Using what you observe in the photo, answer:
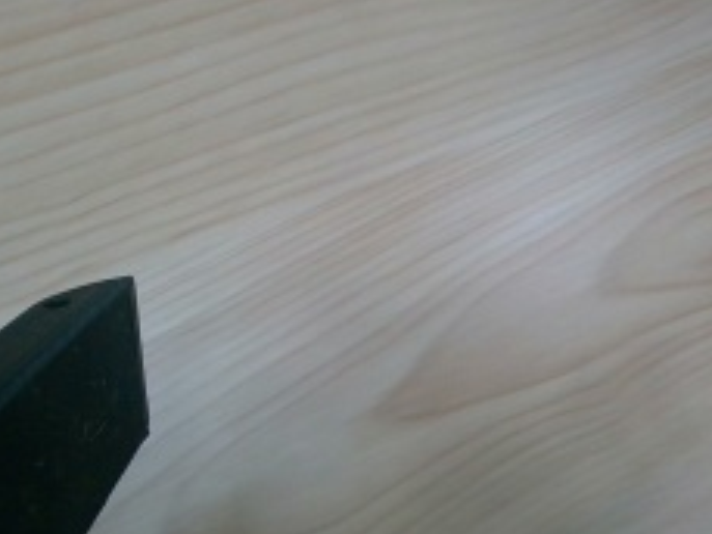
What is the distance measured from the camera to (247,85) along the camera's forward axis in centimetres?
17.2

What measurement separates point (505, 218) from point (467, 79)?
0.045 m

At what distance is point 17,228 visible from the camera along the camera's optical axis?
5.76 inches

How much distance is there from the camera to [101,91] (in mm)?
169

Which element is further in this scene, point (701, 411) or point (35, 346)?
point (701, 411)

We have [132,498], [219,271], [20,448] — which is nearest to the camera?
[20,448]

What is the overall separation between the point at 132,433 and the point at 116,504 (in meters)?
0.031

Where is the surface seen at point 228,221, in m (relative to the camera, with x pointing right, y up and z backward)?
(-0.028, 0.010, -0.149)

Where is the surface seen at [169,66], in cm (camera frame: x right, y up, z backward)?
(-4.7, 5.1, -17.4)

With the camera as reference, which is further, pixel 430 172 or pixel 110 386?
pixel 430 172

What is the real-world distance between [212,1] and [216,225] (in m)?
0.076

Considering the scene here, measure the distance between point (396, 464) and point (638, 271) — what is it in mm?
70

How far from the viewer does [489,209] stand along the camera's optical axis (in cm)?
15.4

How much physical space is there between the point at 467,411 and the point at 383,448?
18 millimetres

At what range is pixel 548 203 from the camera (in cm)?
15.6

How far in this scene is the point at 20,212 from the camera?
0.148 metres

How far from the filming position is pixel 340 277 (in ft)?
0.469

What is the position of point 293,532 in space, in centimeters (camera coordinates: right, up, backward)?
(-1.1, -4.6, -11.5)

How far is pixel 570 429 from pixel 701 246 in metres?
0.057

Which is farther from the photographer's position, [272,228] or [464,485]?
[272,228]

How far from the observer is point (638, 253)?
149 millimetres

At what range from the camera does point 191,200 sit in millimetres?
152

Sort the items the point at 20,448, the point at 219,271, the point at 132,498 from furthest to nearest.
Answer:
the point at 219,271
the point at 132,498
the point at 20,448
